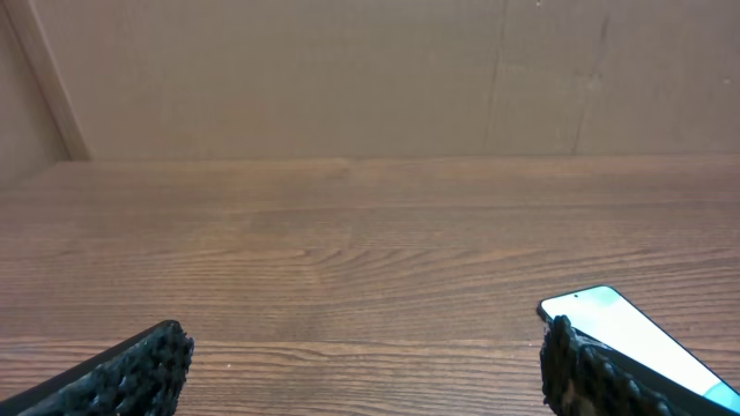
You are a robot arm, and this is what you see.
How far is the phone from the end of the gripper fingers? I need it in centimetres. Round it. Just the number.
29
